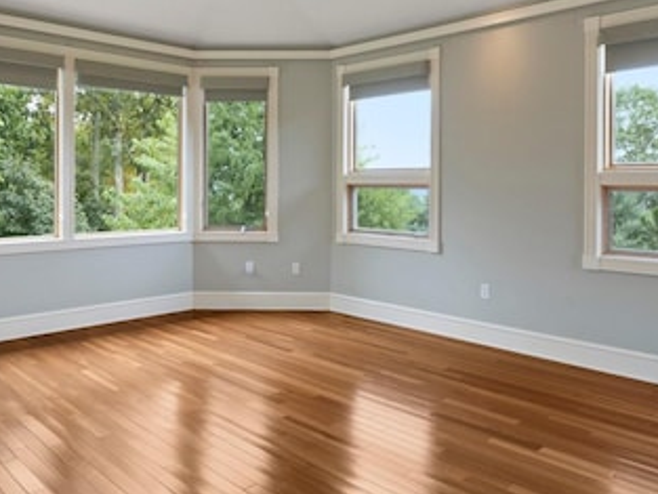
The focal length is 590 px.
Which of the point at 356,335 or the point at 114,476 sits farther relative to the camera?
the point at 356,335

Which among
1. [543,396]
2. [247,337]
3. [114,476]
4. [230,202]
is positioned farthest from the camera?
[230,202]

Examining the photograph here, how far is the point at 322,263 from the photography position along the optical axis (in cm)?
609

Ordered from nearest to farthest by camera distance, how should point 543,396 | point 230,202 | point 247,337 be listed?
1. point 543,396
2. point 247,337
3. point 230,202

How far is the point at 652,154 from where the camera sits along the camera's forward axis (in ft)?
13.7

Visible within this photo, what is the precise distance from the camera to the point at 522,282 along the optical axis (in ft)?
15.7

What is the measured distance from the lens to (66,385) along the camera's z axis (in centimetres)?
380

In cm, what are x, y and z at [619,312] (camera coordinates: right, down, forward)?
(199, 43, 430)

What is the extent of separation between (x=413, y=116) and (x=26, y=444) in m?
4.02

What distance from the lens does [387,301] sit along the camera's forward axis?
5.68 m

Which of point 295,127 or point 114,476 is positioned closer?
point 114,476

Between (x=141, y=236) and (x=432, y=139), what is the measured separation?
9.32 feet

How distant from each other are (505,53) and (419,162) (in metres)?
1.21

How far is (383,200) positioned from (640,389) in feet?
8.71

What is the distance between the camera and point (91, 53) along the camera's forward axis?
5.03 m

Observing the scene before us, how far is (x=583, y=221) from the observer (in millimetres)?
4426

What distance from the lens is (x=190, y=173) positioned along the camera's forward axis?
5.86 metres

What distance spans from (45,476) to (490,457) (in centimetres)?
204

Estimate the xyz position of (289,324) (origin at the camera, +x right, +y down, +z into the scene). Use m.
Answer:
(-0.38, 0.69, 5.50)

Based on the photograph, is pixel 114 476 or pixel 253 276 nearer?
pixel 114 476

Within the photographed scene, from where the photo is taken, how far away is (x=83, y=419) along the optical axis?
3.29 m

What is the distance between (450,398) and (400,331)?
5.40 feet

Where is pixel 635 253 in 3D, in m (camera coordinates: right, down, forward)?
(2.12, 0.02, 4.28)
